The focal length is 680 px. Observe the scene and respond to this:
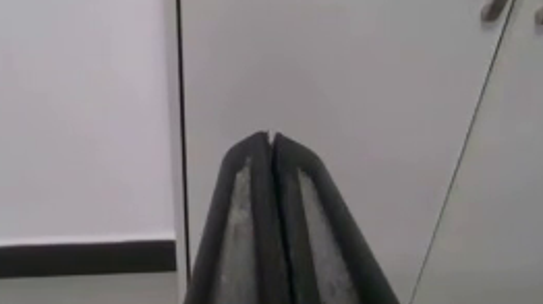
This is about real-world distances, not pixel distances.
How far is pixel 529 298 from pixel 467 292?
0.230ft

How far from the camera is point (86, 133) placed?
77.5cm

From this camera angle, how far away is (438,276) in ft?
2.104

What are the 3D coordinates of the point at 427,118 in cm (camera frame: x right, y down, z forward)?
(11.2, -2.4, 50.5)

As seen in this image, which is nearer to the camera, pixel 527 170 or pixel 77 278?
pixel 527 170

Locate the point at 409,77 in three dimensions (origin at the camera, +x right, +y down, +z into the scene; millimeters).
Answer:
(92, -50, 475)

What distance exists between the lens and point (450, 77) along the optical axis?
0.482 meters

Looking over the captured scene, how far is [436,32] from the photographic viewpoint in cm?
45.3

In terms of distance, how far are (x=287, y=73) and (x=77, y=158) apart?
0.426 metres

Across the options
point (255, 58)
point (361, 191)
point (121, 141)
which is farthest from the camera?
point (121, 141)

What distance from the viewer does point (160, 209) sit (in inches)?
34.12

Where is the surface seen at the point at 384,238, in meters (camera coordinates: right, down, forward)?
(0.095, 0.075, 0.590)

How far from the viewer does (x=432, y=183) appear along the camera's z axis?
0.554 m

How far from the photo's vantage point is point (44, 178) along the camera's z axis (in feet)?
2.667

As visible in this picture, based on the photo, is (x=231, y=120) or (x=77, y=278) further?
(x=77, y=278)

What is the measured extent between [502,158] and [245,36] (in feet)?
0.790

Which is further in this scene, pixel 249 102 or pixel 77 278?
pixel 77 278

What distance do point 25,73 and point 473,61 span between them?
46.2 cm

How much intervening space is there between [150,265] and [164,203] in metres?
0.115

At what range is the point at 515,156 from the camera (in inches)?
21.44

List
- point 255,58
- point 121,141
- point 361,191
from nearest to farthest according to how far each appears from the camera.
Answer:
point 255,58 < point 361,191 < point 121,141

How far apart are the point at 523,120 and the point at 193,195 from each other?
0.251 m

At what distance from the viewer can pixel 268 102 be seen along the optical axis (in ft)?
1.524
